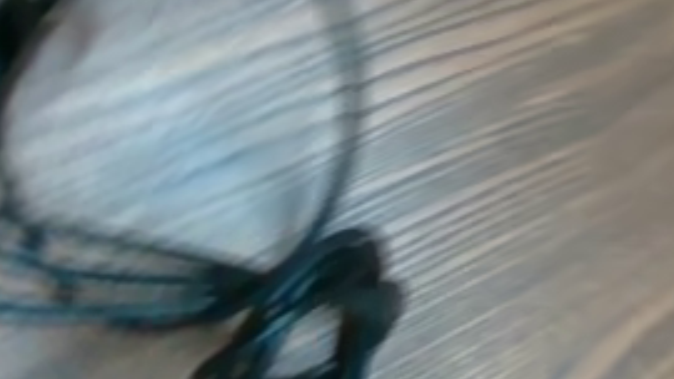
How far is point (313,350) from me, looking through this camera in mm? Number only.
286
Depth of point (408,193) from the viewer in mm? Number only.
297
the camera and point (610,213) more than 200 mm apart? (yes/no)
Yes.
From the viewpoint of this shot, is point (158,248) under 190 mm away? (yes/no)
No.
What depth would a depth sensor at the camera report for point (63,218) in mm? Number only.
278
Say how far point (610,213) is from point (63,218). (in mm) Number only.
196
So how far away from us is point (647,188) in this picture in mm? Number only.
312
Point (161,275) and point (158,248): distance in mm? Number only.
9
